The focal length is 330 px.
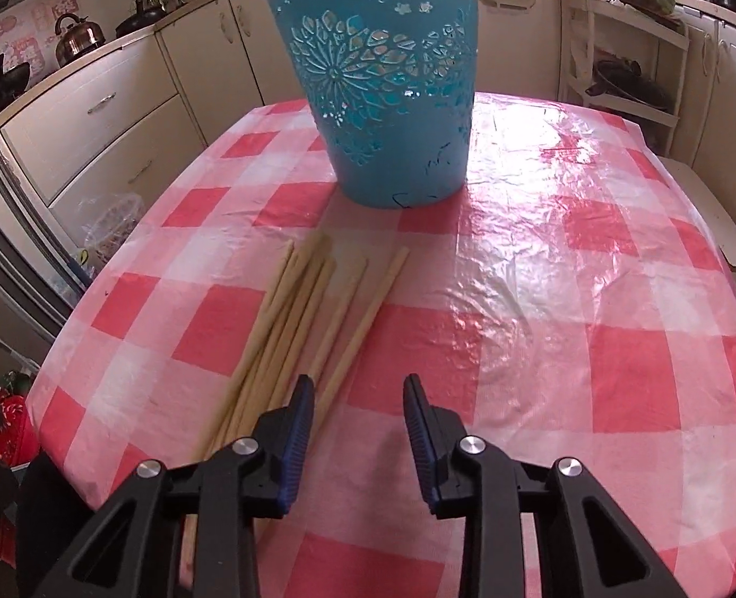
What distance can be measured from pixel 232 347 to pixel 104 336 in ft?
0.405

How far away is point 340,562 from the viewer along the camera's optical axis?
0.304 ft

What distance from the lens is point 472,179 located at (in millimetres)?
226

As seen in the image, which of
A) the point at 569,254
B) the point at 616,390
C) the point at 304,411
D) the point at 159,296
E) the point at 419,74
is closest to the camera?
the point at 304,411

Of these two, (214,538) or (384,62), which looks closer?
(214,538)

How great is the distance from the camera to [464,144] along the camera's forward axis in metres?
0.190

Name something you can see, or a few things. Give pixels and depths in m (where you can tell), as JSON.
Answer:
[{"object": "blue perforated plastic holder", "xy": [386, 94], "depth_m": 0.146}, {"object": "white rack", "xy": [623, 70]}, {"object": "kettle", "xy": [78, 33]}, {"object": "red-and-white checked tablecloth", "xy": [570, 321], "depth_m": 0.142}]

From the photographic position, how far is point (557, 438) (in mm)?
109

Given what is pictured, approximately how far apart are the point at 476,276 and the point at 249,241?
15.3 cm

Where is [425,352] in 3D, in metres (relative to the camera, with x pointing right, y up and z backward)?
(0.026, -0.025, -0.147)

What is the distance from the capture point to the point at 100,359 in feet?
0.554

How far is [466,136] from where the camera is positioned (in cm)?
18.9

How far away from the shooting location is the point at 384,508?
10.6cm

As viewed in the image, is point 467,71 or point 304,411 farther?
point 467,71

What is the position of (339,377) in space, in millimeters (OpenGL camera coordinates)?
(-13, -36, -145)

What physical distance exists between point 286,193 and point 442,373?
18.9 centimetres

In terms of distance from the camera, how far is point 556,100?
2.767 feet

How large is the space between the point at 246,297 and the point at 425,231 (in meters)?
0.117
